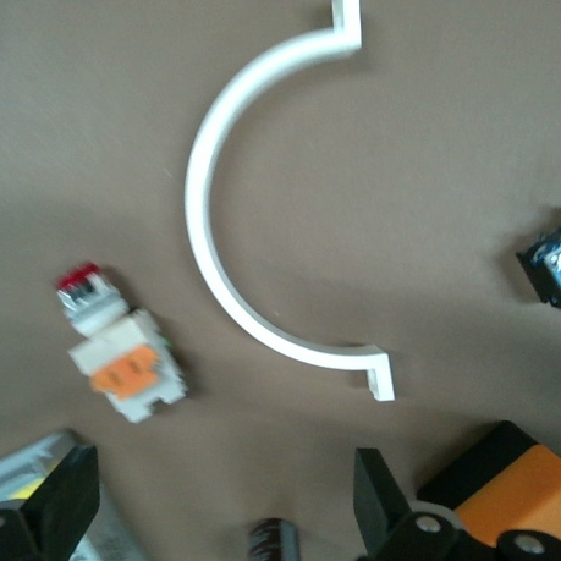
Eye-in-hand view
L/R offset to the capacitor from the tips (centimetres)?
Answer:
Right by 2.1 cm
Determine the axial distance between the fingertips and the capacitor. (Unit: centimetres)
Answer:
7.3 cm
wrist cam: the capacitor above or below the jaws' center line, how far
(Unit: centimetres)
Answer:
Down by 7.7 cm
